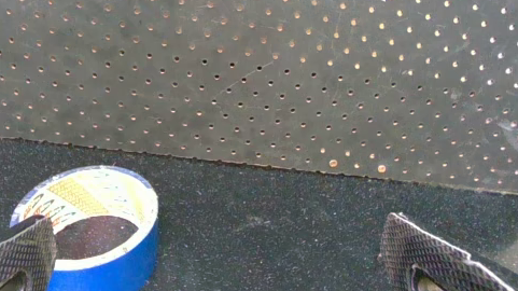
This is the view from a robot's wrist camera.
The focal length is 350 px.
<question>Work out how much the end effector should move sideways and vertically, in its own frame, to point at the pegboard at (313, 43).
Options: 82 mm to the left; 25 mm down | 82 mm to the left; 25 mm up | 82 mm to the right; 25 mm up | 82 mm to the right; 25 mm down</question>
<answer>82 mm to the right; 25 mm down</answer>
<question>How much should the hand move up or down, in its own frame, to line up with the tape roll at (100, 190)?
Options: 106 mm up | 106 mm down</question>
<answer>106 mm down</answer>
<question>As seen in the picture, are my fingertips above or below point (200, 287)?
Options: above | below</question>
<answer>above</answer>
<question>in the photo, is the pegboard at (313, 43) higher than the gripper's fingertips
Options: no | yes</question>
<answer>yes</answer>
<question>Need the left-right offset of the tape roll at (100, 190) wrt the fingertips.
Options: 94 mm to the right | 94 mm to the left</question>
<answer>94 mm to the left</answer>
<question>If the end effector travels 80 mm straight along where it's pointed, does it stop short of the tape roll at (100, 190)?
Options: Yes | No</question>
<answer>Yes</answer>
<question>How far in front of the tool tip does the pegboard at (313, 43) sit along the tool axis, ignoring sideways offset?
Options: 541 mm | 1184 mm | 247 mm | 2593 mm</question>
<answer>247 mm</answer>
